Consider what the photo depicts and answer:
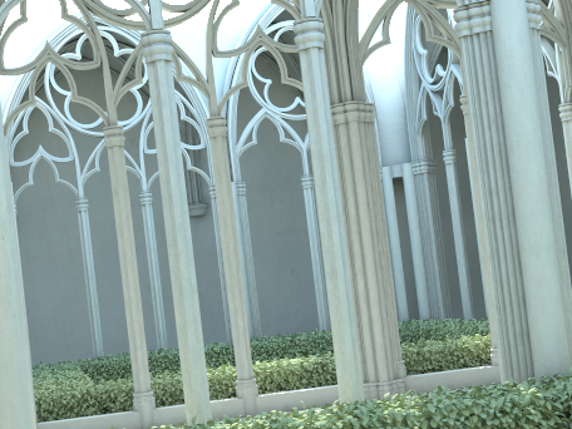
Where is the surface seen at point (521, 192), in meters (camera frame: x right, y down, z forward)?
(1.92, -0.17, 9.39)

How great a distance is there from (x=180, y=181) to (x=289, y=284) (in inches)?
707

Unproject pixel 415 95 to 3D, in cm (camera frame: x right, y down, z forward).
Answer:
(256, -235, 2264)

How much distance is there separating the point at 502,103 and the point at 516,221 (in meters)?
0.99

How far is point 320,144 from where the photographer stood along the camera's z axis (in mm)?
9259

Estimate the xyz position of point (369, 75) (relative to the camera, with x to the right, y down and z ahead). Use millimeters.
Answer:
(1724, -2895, 23746)

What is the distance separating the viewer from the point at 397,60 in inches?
947

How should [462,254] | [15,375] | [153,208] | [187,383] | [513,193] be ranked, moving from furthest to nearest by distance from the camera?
[153,208], [462,254], [513,193], [187,383], [15,375]

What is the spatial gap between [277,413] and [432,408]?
3.90 feet

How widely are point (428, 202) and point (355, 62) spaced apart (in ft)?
28.3

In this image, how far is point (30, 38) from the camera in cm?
2363

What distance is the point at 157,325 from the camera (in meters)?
21.9

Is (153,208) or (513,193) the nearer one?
(513,193)

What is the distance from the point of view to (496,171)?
955 cm

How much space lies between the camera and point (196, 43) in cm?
2374

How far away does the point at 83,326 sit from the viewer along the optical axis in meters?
25.6

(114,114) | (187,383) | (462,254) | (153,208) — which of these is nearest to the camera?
(187,383)

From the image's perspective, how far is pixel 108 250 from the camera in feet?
85.0

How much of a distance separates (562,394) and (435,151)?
1963 cm

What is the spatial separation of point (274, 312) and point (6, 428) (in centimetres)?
2274

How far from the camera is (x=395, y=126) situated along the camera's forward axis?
2349 cm

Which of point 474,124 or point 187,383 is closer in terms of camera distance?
point 187,383

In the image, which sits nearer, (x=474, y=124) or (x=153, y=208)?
(x=474, y=124)
